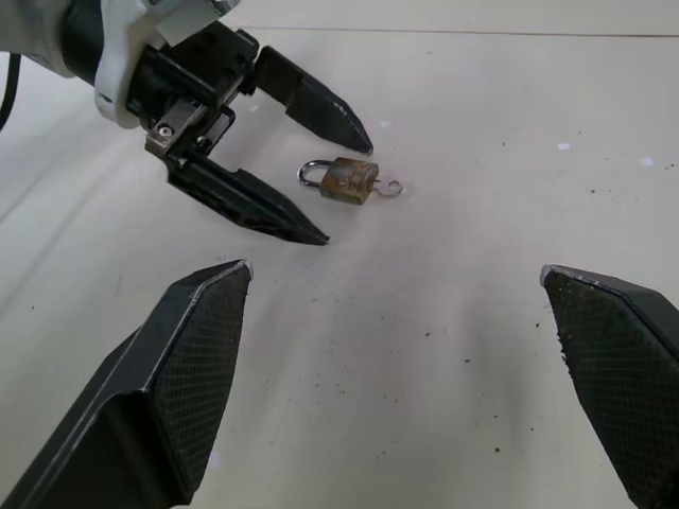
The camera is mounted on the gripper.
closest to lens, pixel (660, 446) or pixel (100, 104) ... pixel (660, 446)
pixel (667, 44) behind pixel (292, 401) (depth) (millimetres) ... 66
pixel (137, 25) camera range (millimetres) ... 144
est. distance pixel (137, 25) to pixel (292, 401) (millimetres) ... 147
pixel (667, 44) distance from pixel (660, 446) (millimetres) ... 254
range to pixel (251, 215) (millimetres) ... 183
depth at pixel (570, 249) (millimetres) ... 168
